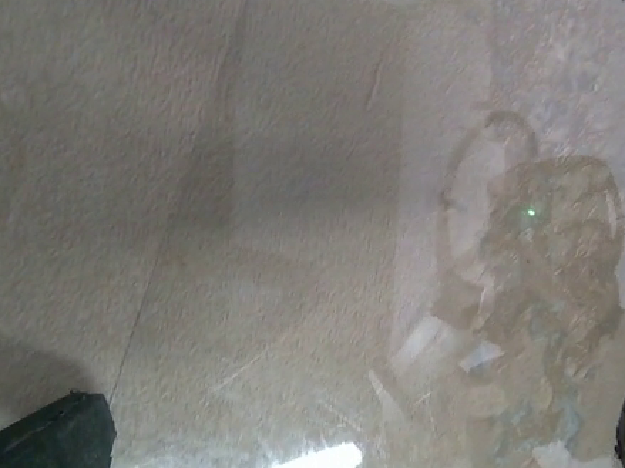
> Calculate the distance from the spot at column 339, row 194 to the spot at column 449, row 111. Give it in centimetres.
3.6 cm
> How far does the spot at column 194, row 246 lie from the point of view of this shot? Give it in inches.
4.1 in
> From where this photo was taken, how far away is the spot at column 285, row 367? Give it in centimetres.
11.8 cm
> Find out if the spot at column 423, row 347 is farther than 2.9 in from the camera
yes
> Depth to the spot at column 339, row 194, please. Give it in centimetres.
11.8 cm
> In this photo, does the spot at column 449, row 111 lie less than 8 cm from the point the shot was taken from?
no
